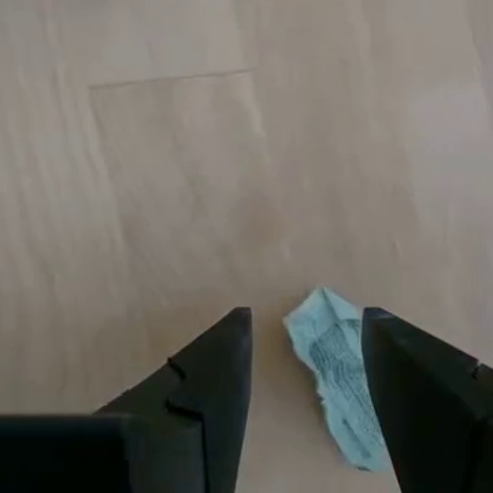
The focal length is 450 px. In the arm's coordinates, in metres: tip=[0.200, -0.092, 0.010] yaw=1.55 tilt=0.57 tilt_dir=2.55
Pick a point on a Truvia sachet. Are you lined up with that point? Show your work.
Truvia sachet: at (332, 373)
Going straight down, the gripper lands at: (273, 320)
Error right in the image ~ 0.018 m
Error up in the image ~ -0.016 m
Image right, in the arm's axes = (cos(yaw), sin(yaw)) = (cos(1.55), sin(1.55)) = (0.021, 1.000)
Image up, in the arm's axes = (-sin(yaw), cos(yaw)) = (-1.000, 0.021)
Move = error right * image right + error up * image up = 0.018 * (0.021, 1.000) + (-0.016) * (-1.000, 0.021) = (0.016, 0.018) m
Goal = tip + move = (0.200, -0.092) + (0.016, 0.018) = (0.216, -0.074) m
Distance to move = sqrt(0.016**2 + 0.018**2) = 0.024 m
Lined up (within 0.02 m)? 0.024 >= 0.02, so no
